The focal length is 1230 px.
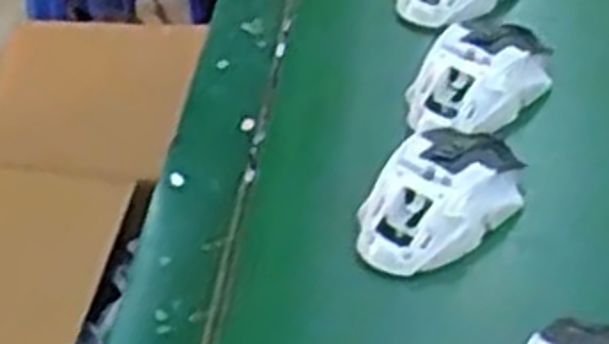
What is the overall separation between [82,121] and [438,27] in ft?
1.760

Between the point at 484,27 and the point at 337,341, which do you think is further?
the point at 484,27

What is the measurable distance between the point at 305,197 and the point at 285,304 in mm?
79

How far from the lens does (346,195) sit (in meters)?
0.696

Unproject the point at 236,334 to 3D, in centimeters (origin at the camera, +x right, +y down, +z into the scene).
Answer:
(-3.5, 8.4, 64.2)

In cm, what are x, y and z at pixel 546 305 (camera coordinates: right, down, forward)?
(12.7, 7.1, 64.3)

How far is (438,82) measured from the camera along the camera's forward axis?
74.0 centimetres

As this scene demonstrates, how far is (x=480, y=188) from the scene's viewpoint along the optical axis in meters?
0.665

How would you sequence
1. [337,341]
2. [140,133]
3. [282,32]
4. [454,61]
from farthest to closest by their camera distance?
[140,133] > [282,32] > [454,61] > [337,341]

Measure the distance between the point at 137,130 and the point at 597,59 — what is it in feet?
1.828

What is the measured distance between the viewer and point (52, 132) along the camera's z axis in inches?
49.63

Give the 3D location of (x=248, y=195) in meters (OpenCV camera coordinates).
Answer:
(-0.032, 0.014, 0.715)

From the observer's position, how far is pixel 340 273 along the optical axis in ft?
2.176

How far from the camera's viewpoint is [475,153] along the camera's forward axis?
2.244ft

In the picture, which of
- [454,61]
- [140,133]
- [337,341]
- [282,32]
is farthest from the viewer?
[140,133]

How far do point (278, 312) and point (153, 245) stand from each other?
0.089 m

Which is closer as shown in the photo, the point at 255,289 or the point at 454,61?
the point at 255,289

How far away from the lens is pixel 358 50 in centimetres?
82.2

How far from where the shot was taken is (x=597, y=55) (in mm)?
788

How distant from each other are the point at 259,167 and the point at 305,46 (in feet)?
0.415

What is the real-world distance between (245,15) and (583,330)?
1.144 feet

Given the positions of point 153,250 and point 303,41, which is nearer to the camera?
point 153,250

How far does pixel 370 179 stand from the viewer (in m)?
0.696
